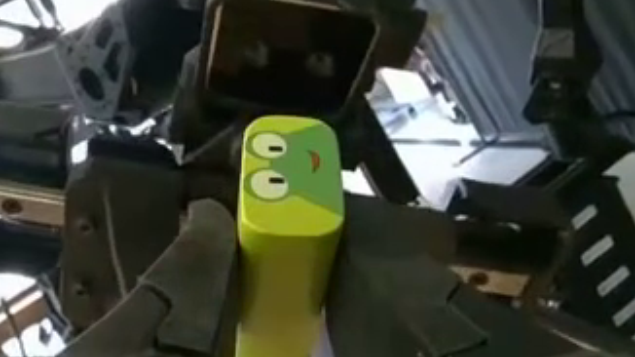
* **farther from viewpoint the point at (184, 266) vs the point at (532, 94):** The point at (532, 94).
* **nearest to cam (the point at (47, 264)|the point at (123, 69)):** The point at (47, 264).
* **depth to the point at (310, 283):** 0.094 m.
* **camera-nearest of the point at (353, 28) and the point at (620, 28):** The point at (353, 28).
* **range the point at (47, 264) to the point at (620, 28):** 2.486 m.
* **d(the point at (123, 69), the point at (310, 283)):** 0.195 m.
